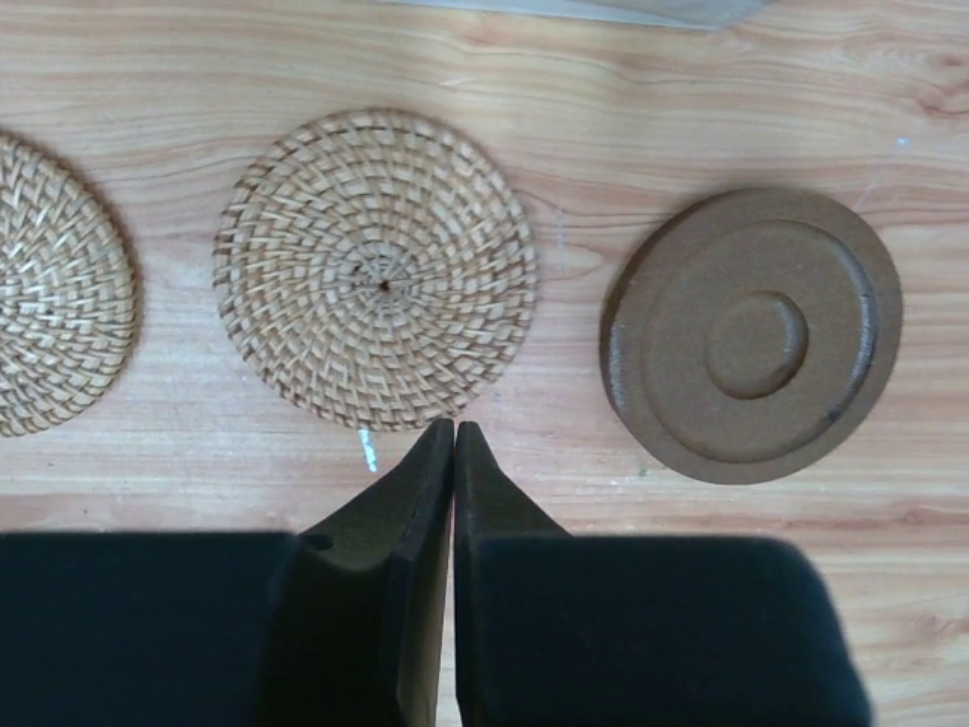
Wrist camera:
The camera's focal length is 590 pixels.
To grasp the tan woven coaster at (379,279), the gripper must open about 10.6 cm.
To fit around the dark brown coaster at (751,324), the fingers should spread 10.8 cm.
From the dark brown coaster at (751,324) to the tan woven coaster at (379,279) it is 13.4 cm.
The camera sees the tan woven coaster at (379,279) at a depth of 19.8 cm.
